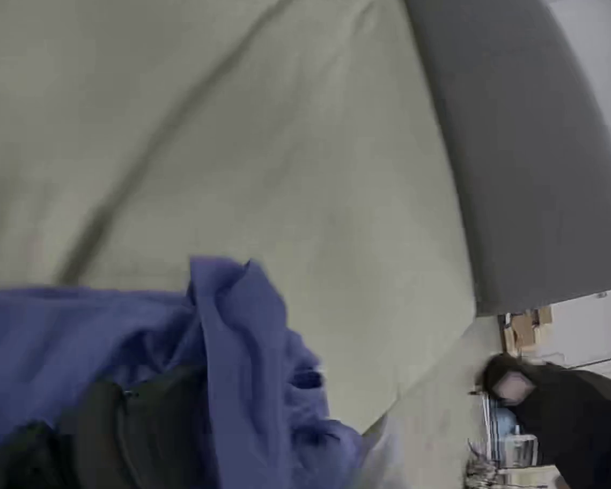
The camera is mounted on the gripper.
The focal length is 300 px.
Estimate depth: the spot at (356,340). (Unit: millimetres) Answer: 314 millimetres
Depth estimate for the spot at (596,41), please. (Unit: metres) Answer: 3.579 metres
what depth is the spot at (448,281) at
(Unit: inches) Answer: 22.6 inches
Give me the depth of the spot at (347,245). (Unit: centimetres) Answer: 33.3 centimetres
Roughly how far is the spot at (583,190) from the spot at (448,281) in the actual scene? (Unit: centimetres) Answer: 44.9 centimetres
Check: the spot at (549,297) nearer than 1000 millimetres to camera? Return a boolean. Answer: True
